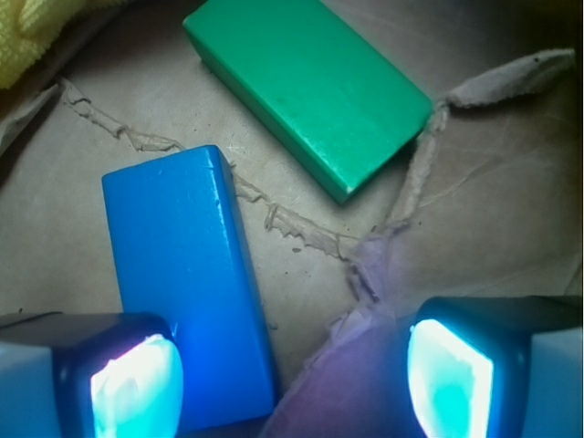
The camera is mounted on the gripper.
The spot at [59, 135] is at a depth of 84 mm.
In terms of distance to the camera, between the spot at [111, 61] and the spot at [153, 262] the larger belongs to the spot at [111, 61].
The spot at [94, 88] lies at roughly 86 mm from the camera.
The camera's distance to the spot at [192, 31] comes out to 72 mm.
The spot at [83, 78] appears at a camera distance of 87 mm.
